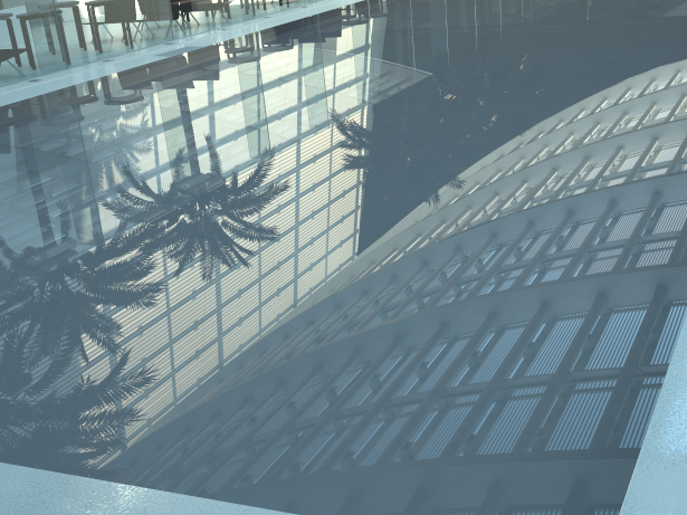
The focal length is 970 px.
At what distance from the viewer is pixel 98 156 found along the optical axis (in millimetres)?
8913

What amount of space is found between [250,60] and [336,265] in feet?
30.3

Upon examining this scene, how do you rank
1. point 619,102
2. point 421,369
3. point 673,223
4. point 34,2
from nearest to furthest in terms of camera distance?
1. point 421,369
2. point 673,223
3. point 619,102
4. point 34,2

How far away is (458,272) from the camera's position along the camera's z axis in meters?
5.19

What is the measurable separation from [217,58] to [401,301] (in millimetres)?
10615

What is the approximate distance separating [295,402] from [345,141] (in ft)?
16.1

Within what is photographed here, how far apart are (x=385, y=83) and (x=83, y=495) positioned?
8.47 m

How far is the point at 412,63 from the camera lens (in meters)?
12.5

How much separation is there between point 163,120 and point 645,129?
194 inches

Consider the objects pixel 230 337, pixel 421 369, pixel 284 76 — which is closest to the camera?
pixel 421 369

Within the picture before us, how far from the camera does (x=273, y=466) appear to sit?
3.45 meters

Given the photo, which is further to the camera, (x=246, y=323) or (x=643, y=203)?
(x=643, y=203)

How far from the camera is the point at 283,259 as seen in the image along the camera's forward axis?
5669mm

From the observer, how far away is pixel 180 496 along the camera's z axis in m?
3.31

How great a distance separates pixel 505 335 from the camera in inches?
171

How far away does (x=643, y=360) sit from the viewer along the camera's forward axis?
157 inches

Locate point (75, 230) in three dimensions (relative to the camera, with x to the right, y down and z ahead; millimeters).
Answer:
(-1811, -172, 6679)

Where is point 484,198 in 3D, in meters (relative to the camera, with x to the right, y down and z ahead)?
(0.92, -0.38, 6.48)

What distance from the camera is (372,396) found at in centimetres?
391

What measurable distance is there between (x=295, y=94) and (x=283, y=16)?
30.6 ft

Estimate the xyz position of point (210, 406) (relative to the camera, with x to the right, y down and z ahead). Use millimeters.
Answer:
(-546, 609, 3959)

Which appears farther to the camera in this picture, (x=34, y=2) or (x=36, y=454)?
(x=34, y=2)
